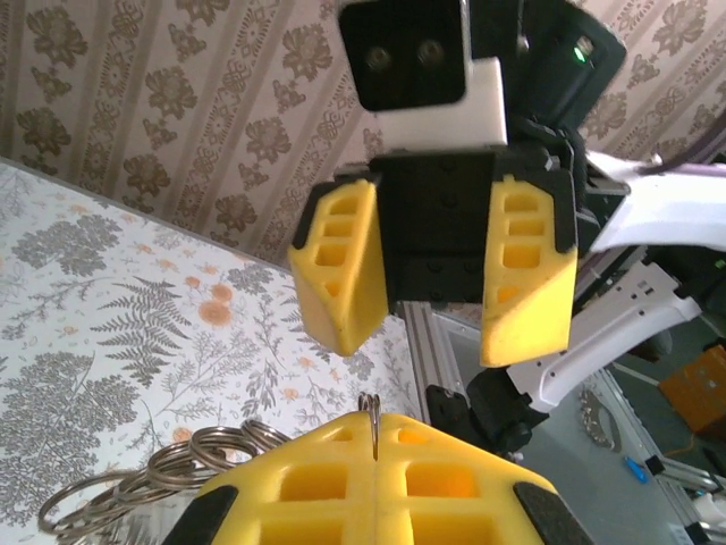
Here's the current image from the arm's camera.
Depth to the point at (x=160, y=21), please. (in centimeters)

The point at (x=160, y=21) sits about 55 centimeters away.

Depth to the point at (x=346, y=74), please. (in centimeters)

The point at (x=346, y=74) sits about 60 centimeters away.

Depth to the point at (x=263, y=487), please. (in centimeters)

The point at (x=263, y=487) sits about 6 centimeters away.

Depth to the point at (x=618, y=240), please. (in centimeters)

The point at (x=618, y=240) sits about 32 centimeters away.

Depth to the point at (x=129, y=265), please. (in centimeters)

The point at (x=129, y=265) sits about 55 centimeters away.

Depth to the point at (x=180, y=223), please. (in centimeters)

The point at (x=180, y=223) sits about 72 centimeters away.

